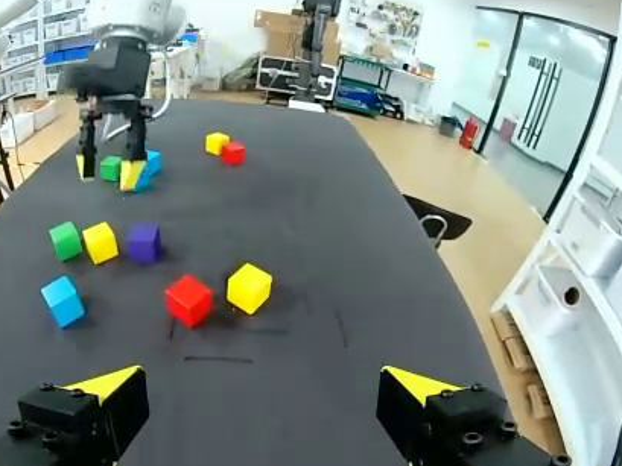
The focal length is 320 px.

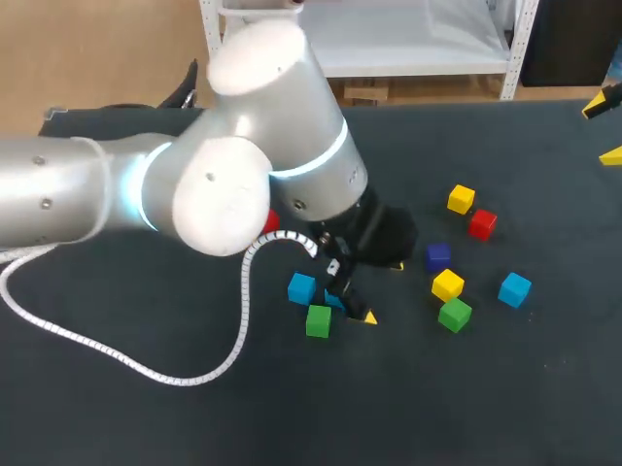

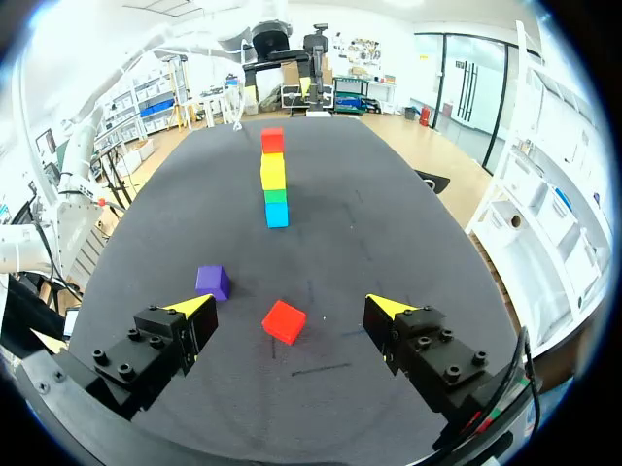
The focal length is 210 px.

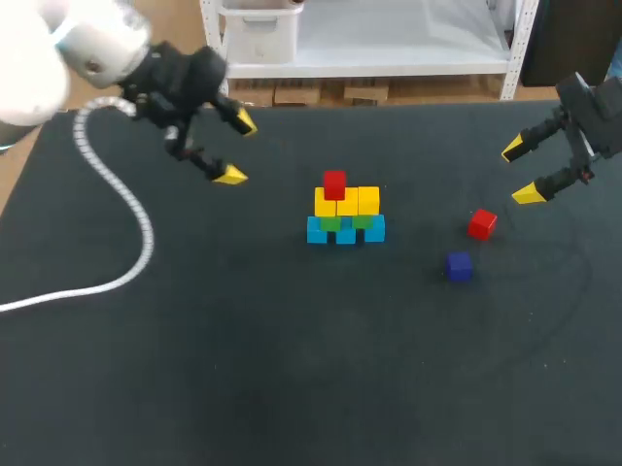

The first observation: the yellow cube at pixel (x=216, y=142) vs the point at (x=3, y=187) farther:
The point at (x=3, y=187)
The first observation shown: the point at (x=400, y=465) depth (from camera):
201 mm
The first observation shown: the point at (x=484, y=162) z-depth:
3872 mm
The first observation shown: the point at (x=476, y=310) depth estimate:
1547 mm
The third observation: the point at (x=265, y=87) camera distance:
3377 mm
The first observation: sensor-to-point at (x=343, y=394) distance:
247 mm
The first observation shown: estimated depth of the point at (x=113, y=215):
367 mm
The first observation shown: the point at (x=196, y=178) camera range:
475 mm
